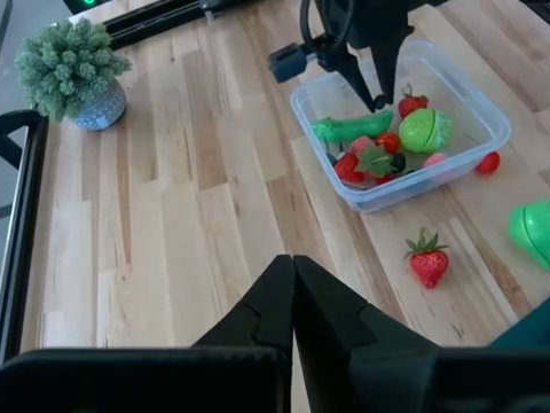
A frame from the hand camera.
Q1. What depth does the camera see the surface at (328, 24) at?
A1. approx. 356 mm

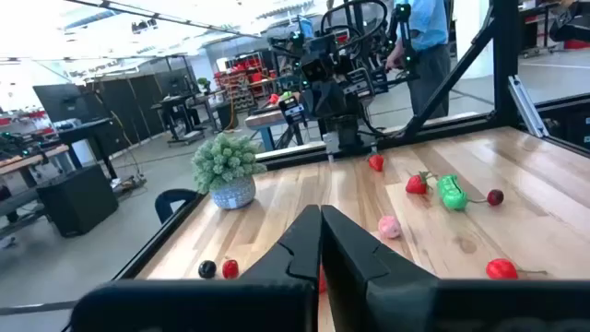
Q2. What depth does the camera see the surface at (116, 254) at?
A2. approx. 2548 mm

